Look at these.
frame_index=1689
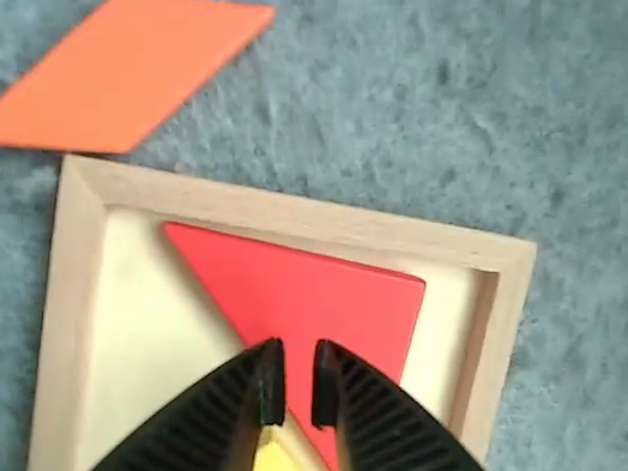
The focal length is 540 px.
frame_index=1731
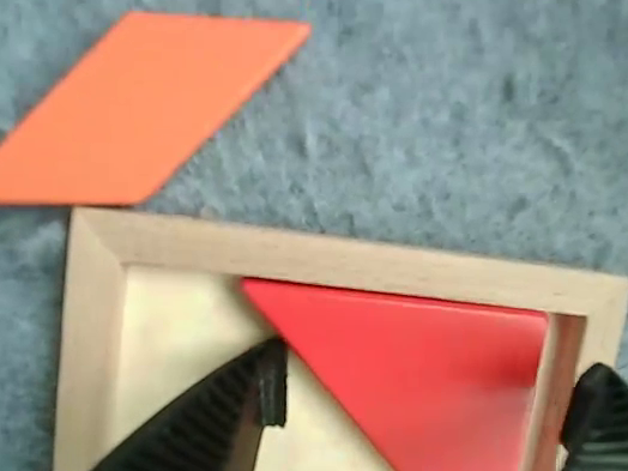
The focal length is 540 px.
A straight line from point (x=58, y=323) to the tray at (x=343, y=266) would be 6.2 cm long.
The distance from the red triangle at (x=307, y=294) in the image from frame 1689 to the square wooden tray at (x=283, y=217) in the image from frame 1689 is 2.1 cm.
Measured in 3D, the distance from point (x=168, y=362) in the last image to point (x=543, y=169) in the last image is 9.5 cm.
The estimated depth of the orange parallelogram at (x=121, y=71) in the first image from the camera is 12.2 cm.
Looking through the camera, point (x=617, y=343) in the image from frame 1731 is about 12.6 cm away.
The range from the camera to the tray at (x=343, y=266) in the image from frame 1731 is 11.7 cm.
